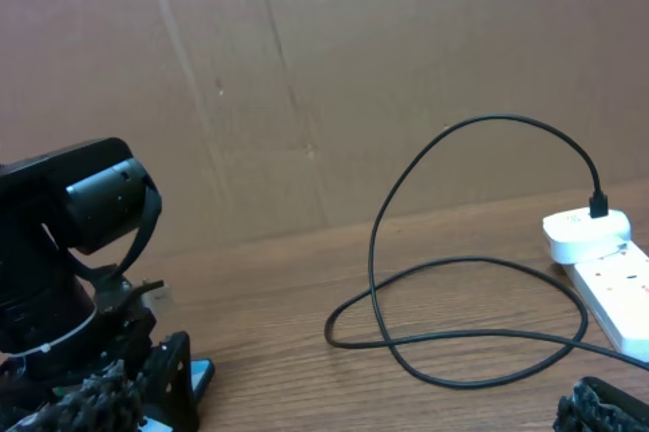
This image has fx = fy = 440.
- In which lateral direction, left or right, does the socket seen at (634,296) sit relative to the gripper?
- That's right.
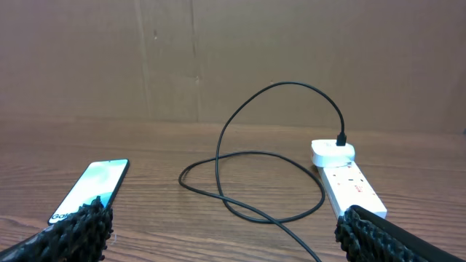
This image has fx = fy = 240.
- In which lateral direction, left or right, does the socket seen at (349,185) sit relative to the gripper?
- That's right.
